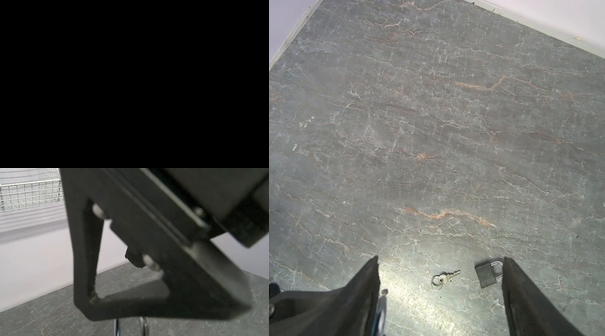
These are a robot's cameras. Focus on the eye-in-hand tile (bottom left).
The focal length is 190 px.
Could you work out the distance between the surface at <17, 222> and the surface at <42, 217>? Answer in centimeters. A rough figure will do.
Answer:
The distance is about 7 cm.
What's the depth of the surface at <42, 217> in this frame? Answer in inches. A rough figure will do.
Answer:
The depth is 22 in.
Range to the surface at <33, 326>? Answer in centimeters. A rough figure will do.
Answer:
About 45 cm from the camera.
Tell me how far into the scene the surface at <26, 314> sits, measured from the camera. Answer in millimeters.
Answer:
Roughly 493 mm.
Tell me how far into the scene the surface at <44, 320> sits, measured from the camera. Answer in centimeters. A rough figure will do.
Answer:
47 cm, roughly.
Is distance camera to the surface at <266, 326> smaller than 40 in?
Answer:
yes
